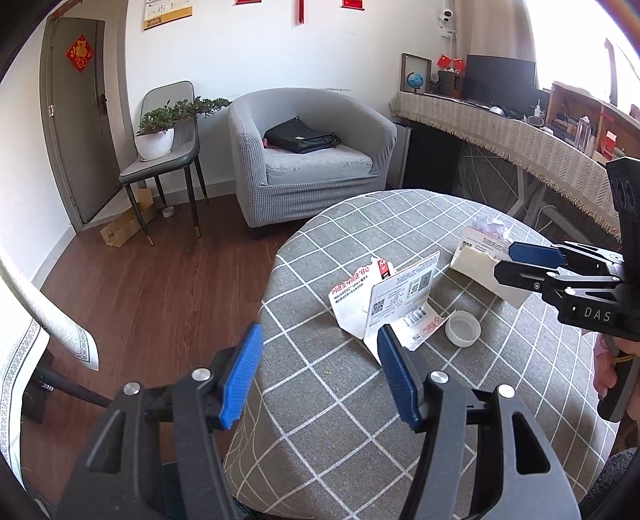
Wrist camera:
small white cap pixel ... x=463, y=328
